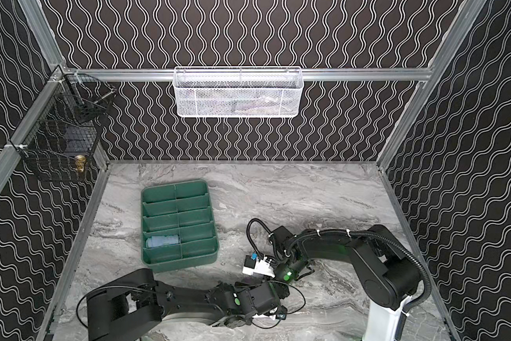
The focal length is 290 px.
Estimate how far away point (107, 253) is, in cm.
96.8
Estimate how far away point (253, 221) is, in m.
0.870
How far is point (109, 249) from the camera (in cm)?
98.1
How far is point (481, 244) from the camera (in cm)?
75.7
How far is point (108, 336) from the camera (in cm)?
43.6
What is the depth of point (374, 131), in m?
1.149
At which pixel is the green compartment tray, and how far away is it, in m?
(183, 209), 1.024 m
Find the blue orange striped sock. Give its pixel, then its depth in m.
(159, 240), 0.947 m
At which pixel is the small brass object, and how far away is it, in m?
(79, 160), 0.831 m
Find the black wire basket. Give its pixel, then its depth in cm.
(63, 137), 93.9 cm
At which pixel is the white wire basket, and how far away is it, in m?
(244, 92), 1.040 m
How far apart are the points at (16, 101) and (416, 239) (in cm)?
132.6
